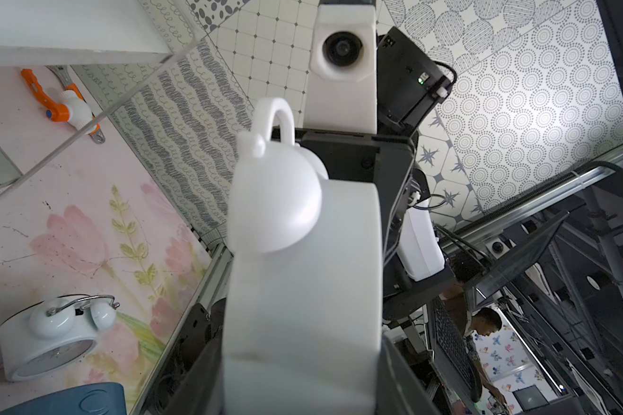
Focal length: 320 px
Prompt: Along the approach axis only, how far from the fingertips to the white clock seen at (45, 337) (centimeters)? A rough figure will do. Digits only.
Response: 15

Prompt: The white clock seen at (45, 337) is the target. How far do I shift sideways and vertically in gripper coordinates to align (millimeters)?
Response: 240 to the left, then 178 down

